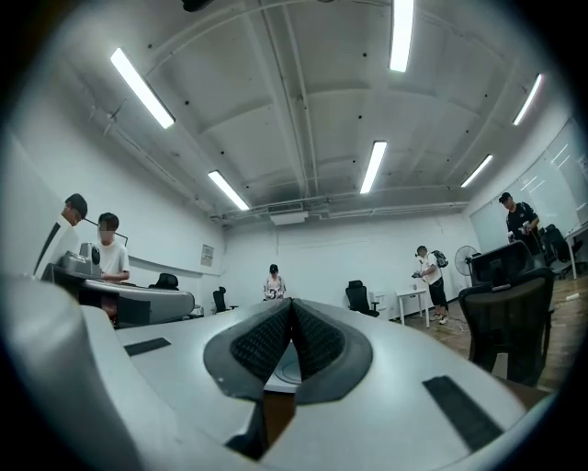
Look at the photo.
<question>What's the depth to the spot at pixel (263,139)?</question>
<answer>224.4 cm</answer>
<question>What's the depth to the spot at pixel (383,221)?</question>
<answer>364.5 cm</answer>
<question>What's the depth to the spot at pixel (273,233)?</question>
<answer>425.0 cm</answer>
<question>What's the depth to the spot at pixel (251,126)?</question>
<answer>197.5 cm</answer>
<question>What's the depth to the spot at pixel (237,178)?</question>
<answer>299.3 cm</answer>
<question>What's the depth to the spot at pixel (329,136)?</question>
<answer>234.9 cm</answer>
